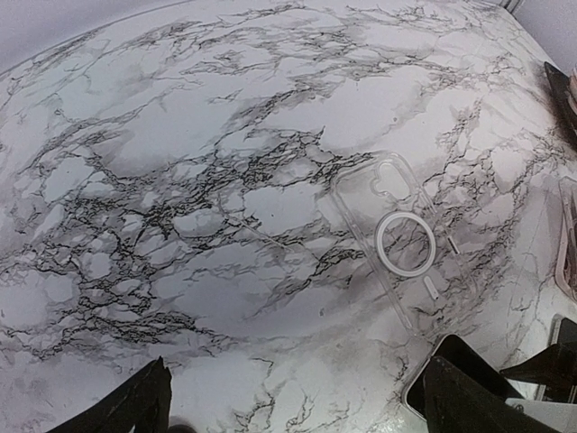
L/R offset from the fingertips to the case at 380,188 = right 72 millimetres
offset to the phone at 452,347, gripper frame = right 128 millimetres; down 94 millimetres; forward 88 millimetres
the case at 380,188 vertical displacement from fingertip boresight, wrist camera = up 7 millimetres
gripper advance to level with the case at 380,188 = 181 millimetres
